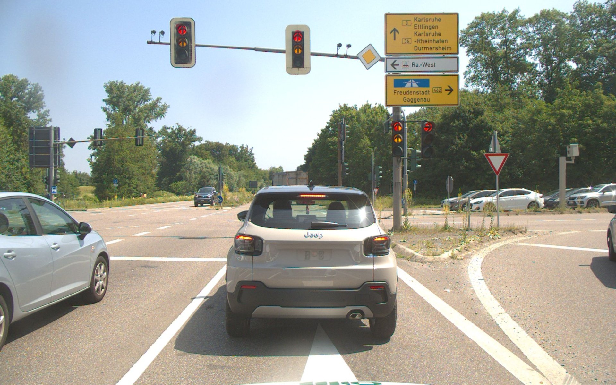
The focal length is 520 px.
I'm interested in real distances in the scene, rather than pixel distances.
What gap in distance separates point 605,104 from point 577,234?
38963 mm

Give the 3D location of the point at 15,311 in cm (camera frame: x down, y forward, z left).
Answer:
(108, 481, 276)

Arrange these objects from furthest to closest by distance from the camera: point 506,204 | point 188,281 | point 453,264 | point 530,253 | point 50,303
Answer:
point 506,204, point 530,253, point 453,264, point 188,281, point 50,303

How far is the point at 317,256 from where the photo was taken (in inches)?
197

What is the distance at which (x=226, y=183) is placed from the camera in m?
47.2

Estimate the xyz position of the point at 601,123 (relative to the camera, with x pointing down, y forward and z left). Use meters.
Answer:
(-5.73, 47.14, -26.24)

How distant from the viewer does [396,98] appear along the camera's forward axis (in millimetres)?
16735

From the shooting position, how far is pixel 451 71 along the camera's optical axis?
54.9 feet

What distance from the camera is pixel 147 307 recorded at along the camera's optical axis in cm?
668

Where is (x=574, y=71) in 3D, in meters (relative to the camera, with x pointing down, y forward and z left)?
(-13.39, 61.67, -31.07)

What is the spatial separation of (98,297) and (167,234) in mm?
10788

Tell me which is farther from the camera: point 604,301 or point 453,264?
point 453,264

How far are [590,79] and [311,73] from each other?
5794 centimetres

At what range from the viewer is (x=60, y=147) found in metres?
41.0

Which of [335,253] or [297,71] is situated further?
[297,71]

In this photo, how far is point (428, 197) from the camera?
5717cm

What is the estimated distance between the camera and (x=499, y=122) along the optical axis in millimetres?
55290

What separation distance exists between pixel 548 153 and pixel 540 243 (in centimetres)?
4097

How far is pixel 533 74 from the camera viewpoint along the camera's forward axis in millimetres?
73379

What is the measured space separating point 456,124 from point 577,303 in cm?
4968

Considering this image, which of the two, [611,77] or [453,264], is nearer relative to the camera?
[453,264]

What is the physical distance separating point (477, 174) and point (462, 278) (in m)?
47.2

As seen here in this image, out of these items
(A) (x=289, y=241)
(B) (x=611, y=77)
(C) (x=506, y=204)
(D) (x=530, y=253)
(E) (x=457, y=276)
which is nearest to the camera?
(A) (x=289, y=241)
